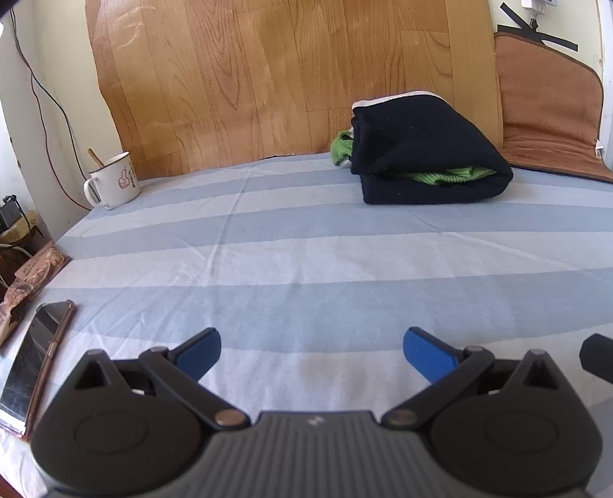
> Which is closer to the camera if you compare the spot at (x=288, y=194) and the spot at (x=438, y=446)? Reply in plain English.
The spot at (x=438, y=446), I think.
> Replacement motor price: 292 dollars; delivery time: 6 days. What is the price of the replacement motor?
The replacement motor costs 292 dollars.
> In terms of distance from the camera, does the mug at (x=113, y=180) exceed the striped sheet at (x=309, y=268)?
yes
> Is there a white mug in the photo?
Yes, there is a white mug on the left side.
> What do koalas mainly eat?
Koalas mainly eat eucalyptus leaves.
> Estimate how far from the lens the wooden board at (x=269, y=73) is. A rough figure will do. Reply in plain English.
43 cm from the camera.
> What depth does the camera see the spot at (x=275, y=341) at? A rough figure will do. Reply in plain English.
Roughly 18 cm.
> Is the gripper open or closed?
The gripper is open, with its two fingers apart.
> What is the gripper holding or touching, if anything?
Nothing, as far as can be seen.
